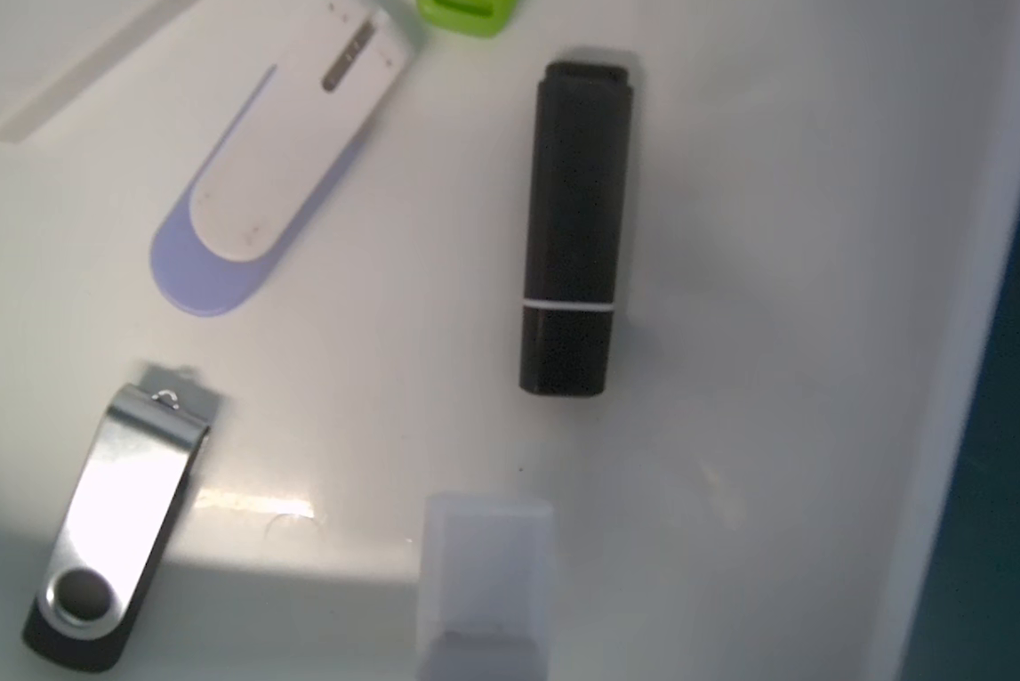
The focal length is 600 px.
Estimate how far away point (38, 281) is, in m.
0.114
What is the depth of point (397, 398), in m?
0.128
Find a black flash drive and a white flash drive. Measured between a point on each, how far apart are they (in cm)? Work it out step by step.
Black flash drive: pixel (564, 318), depth ≈ 12.5 cm
White flash drive: pixel (279, 158), depth ≈ 11.3 cm
Offset across the image ≈ 6.2 cm
Depth offset = 12.5 - 11.3 = 1.2 cm
Total distance = √(offset across the image² + depth offset²) = √(6.2² + 1.2²) = 6.3 cm
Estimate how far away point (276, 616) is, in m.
0.137
